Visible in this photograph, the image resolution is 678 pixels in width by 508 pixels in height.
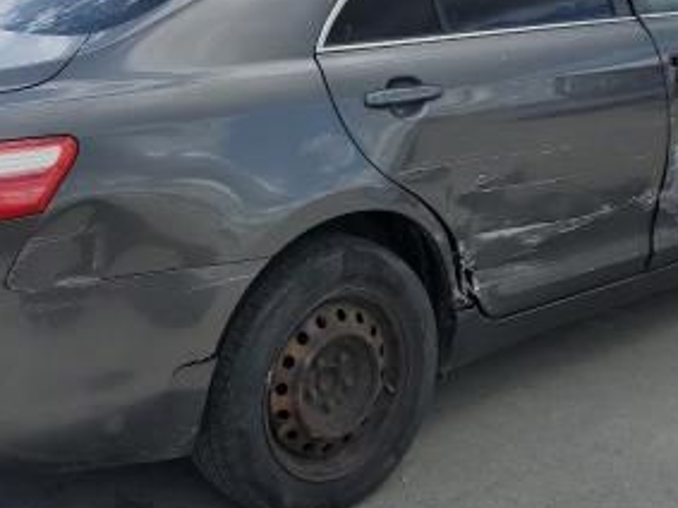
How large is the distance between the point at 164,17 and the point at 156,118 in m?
0.30

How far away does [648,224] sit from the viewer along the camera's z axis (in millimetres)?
3803

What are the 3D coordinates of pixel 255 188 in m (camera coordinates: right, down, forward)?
(-0.19, -0.15, 2.75)

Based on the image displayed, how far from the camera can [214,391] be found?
9.37ft

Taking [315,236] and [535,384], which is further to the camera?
[535,384]

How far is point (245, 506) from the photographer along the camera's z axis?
304 centimetres

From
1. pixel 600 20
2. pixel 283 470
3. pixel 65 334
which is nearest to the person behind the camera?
pixel 65 334

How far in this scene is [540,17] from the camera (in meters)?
3.50

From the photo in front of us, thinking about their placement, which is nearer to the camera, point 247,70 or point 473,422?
point 247,70

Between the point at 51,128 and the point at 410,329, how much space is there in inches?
44.5

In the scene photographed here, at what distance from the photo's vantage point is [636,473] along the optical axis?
3354mm

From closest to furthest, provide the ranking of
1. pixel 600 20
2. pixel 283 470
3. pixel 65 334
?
pixel 65 334
pixel 283 470
pixel 600 20

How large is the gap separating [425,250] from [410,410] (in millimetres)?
422

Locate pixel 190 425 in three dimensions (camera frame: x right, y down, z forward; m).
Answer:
(-0.34, 0.39, 2.81)

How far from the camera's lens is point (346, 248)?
118 inches

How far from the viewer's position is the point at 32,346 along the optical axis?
2.51 metres

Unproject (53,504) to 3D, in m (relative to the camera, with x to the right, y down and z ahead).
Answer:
(-0.76, 0.67, 3.27)

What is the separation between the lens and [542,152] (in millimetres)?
3404

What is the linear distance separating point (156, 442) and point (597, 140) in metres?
1.58

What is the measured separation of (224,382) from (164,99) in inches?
26.5

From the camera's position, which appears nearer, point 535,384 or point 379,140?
point 379,140

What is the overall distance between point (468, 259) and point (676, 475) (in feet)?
2.61

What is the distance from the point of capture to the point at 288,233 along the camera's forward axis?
2.82 metres
